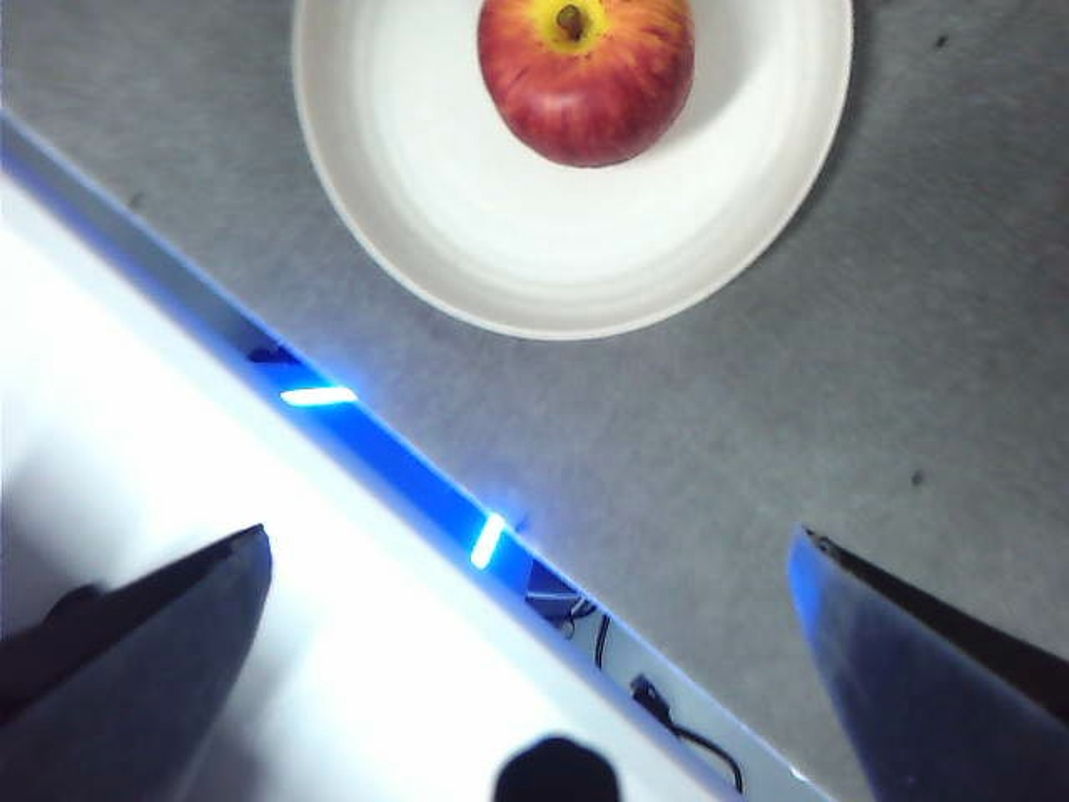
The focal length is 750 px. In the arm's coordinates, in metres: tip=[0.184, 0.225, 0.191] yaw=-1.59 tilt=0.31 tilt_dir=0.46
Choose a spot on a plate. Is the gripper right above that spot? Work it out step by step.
Plate: at (528, 246)
Spot straight below the gripper: (607, 417)
Offset right in the image ≈ -0.032 m
Offset up in the image ≈ 0.069 m
Image right, in the arm's axes = (cos(yaw), sin(yaw)) = (cos(-1.59), sin(-1.59)) = (-0.019, -1.000)
Image up, in the arm's axes = (-sin(yaw), cos(yaw)) = (1.000, -0.019)
Move = offset right × image right + offset up × image up = -0.032 × (-0.019, -1.000) + 0.069 × (1.000, -0.019) = (0.070, 0.031) m
Target = tip + move = (0.184, 0.225) + (0.070, 0.031) = (0.254, 0.256) m
Length of the move = √(0.070² + 0.031²) = 0.077 m
Lined up (within 0.02 m)? 0.077 ≥ 0.02, so no
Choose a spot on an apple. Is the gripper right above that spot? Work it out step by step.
Apple: at (588, 79)
Spot straight below the gripper: (607, 417)
Offset right in the image ≈ -0.004 m
Offset up in the image ≈ 0.113 m
Image right, in the arm's axes = (cos(yaw), sin(yaw)) = (cos(-1.59), sin(-1.59)) = (-0.019, -1.000)
Image up, in the arm's axes = (-sin(yaw), cos(yaw)) = (1.000, -0.019)
Move = offset right × image right + offset up × image up = -0.004 × (-0.019, -1.000) + 0.113 × (1.000, -0.019) = (0.113, 0.002) m
Target = tip + move = (0.184, 0.225) + (0.113, 0.002) = (0.297, 0.227) m
Length of the move = √(0.113² + 0.002²) = 0.113 m
Lined up (within 0.02 m)? 0.113 ≥ 0.02, so no
